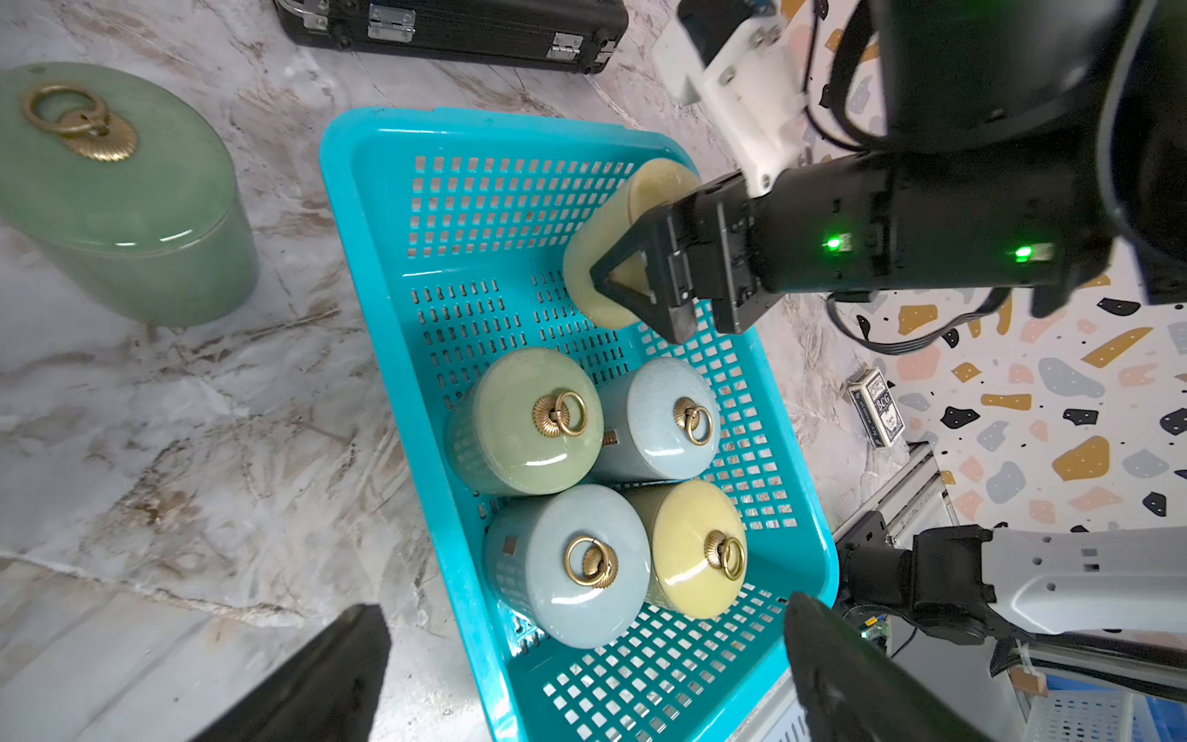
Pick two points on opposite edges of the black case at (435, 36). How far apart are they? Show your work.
Real span ≈ 28.5 cm
Edge pixels: (290, 36), (622, 36)
Apparent span = 622 - 290 = 332 px
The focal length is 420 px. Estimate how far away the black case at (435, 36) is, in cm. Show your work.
Depth = focal length × real span / apparent span = 420 × 28.5 / 332 = 36.1 cm
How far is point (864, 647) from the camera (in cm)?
7.5
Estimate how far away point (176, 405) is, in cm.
22.5
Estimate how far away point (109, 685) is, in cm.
19.1
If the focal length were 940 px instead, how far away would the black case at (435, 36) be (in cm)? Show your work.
Depth = focal length × real span / apparent span = 940 × 28.5 / 332 = 80.7 cm
